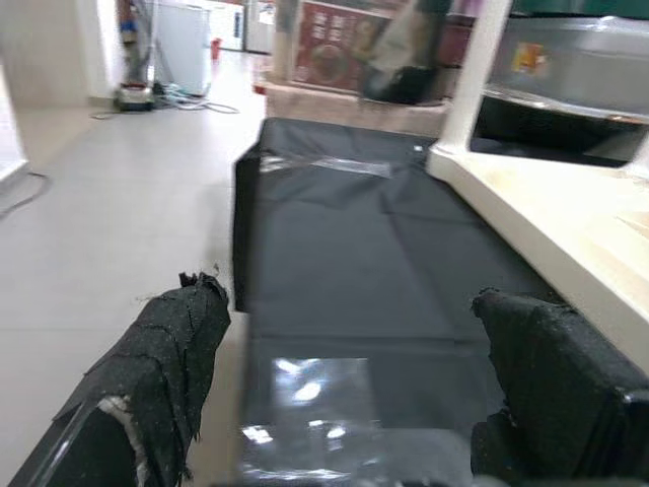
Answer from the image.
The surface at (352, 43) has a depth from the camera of 1026 millimeters.
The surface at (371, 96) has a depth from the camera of 1072 millimeters.
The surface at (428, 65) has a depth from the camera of 1114 millimeters.
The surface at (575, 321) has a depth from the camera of 78 millimeters.
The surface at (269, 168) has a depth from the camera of 538 millimeters.
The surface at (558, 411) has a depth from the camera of 72 millimeters.
